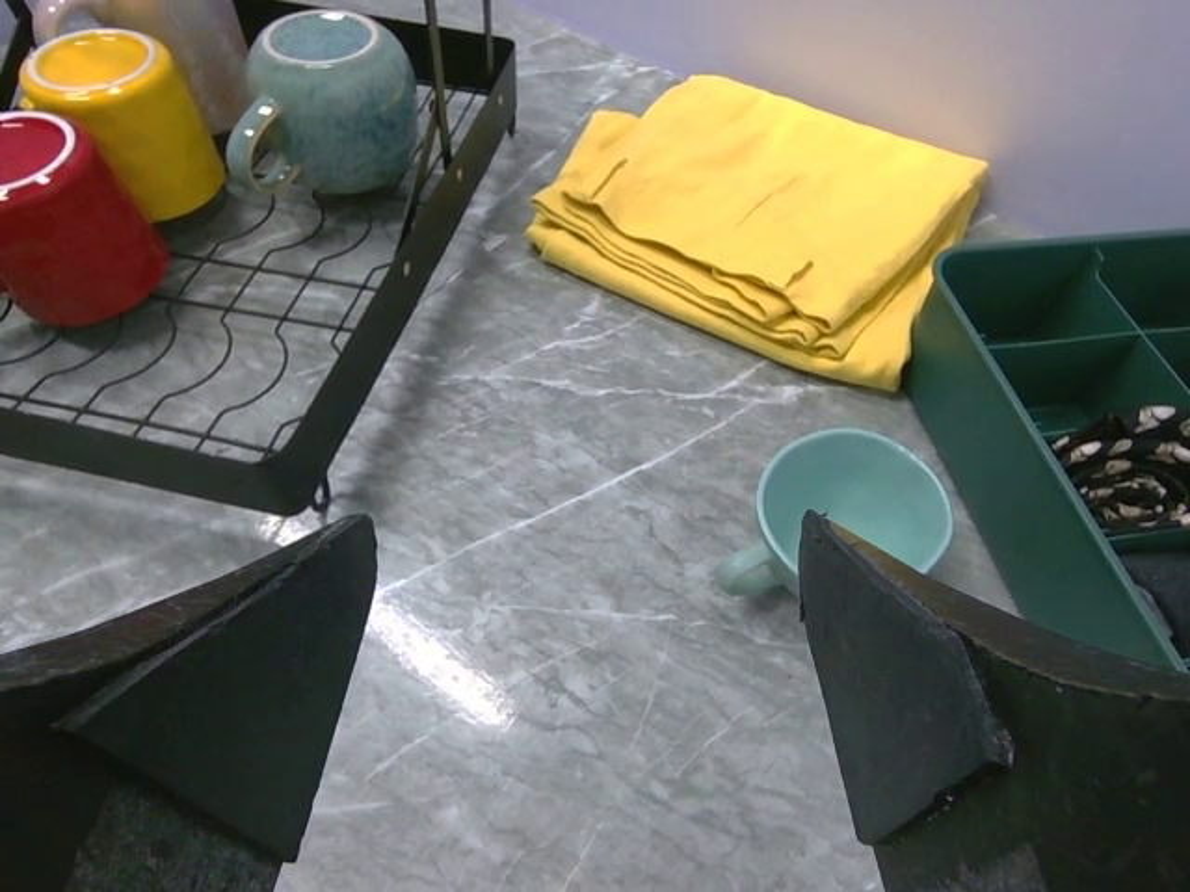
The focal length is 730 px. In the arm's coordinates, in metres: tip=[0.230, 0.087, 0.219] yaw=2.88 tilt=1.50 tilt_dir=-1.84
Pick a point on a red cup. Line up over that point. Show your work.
Red cup: pixel (84, 255)
Going straight down, the gripper lands at: (581, 767)
Offset right in the picture ≈ -0.281 m
Offset up in the picture ≈ 0.242 m
Picture right, in the arm's axes = (cos(yaw), sin(yaw)) = (cos(2.88), sin(2.88)) = (-0.966, 0.259)
Picture up, in the arm's axes = (-sin(yaw), cos(yaw)) = (-0.259, -0.966)
Move = offset right * picture right + offset up * picture up = -0.281 * (-0.966, 0.259) + 0.242 * (-0.259, -0.966) = (0.209, -0.307) m
New position = tip + move = (0.230, 0.087) + (0.209, -0.307) = (0.439, -0.220) m
Distance to move = sqrt(0.209^2 + (-0.307)^2) = 0.371 m
Already lined up (within 0.02 m)? 0.371 >= 0.02, so no
